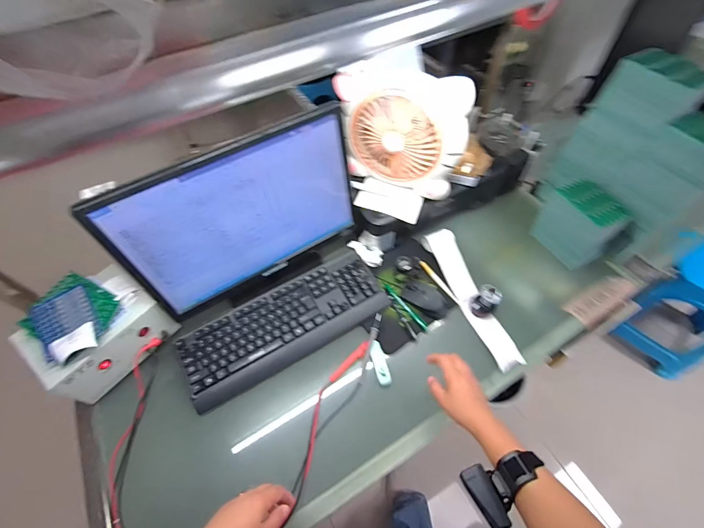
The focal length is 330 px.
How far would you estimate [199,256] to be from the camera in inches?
24.62

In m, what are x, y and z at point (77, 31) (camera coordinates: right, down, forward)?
(-0.163, -0.138, 0.198)

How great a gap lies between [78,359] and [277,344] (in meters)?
0.333

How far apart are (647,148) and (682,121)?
0.072 meters

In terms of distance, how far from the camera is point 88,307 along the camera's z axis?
0.610 meters

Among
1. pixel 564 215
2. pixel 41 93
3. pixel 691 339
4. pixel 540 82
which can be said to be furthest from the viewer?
pixel 540 82

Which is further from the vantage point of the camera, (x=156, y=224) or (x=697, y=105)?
(x=697, y=105)

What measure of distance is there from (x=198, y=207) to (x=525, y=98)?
1.952m

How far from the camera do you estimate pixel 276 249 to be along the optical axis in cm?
70.9

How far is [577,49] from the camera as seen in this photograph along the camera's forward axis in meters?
1.610

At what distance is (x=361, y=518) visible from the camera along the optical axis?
1.121m

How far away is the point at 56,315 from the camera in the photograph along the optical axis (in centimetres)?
60.6

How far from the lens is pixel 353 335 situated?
724 mm

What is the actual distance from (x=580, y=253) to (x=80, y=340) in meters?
1.002

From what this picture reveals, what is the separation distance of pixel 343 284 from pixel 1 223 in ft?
2.115

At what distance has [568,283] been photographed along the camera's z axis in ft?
2.708

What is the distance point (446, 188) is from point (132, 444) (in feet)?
2.611

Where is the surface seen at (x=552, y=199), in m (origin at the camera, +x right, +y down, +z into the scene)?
(0.469, -0.150, 0.780)

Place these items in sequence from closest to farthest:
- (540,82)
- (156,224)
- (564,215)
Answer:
(156,224)
(564,215)
(540,82)

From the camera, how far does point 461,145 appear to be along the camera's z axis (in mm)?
646

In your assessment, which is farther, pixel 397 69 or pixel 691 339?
pixel 691 339

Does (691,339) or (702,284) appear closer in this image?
(702,284)

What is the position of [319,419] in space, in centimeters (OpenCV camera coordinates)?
(-6.1, 29.0, 62.2)
